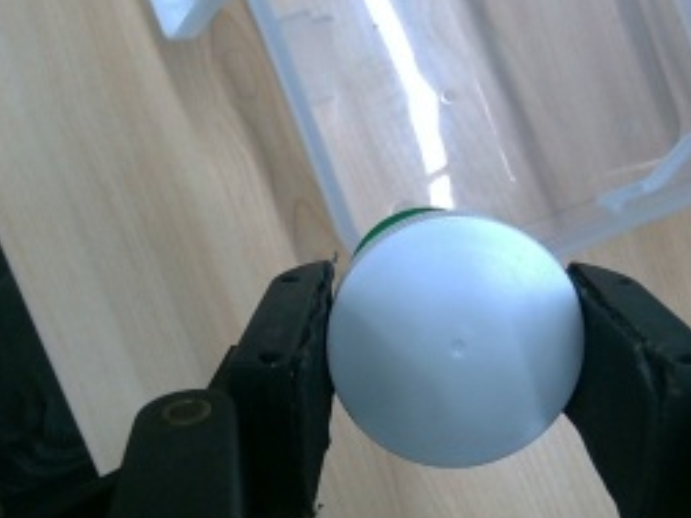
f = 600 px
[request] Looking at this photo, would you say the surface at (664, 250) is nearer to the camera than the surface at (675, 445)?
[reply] no
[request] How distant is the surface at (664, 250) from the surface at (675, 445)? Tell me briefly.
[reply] I get 0.249 m.
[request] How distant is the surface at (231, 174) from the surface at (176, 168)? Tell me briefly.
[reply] I get 0.025 m.
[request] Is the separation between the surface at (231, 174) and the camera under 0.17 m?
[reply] no
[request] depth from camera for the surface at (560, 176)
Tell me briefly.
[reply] It's 0.284 m away.
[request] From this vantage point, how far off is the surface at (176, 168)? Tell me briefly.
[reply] The depth is 0.285 m.
